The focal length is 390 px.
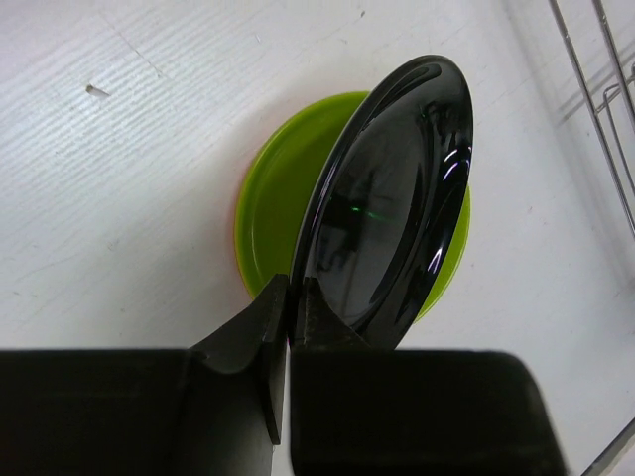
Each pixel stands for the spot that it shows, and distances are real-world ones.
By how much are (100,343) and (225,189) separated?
107 millimetres

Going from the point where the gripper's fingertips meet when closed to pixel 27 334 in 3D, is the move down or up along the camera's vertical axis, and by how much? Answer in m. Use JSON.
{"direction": "down", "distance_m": 0.030}

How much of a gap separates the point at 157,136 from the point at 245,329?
144 mm

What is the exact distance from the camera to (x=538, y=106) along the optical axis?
0.919 ft

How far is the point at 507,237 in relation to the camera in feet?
0.972

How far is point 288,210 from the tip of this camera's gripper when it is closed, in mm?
68

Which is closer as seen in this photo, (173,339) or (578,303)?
(173,339)

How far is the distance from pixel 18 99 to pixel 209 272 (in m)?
0.121

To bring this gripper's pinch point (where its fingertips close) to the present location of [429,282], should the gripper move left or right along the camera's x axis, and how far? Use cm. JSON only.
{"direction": "right", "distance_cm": 7.5}

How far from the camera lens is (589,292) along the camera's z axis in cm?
34.4

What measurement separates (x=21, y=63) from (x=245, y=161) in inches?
4.29

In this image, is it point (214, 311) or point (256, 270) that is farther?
point (214, 311)

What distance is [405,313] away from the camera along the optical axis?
22.0 cm

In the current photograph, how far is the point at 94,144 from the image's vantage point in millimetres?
189

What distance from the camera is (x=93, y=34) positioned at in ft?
0.589

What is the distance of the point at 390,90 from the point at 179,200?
12.4cm

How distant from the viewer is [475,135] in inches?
10.49

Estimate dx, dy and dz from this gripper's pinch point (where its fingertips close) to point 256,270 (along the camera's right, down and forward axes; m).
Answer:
(-0.023, -0.002, 0.055)

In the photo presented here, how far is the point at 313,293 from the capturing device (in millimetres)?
121

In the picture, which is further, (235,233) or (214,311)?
(214,311)

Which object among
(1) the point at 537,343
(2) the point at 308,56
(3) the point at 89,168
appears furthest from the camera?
(1) the point at 537,343

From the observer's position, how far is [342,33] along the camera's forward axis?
22.0 cm

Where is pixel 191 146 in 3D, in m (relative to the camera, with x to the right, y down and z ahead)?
(-0.062, -0.050, 0.205)

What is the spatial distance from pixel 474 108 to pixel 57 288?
27.4 centimetres

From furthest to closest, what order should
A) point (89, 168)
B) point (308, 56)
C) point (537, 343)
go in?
point (537, 343) → point (308, 56) → point (89, 168)

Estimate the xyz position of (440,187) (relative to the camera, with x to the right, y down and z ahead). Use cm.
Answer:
(7.1, -2.9, 21.3)

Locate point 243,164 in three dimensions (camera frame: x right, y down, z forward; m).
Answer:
(-0.037, -0.043, 0.216)
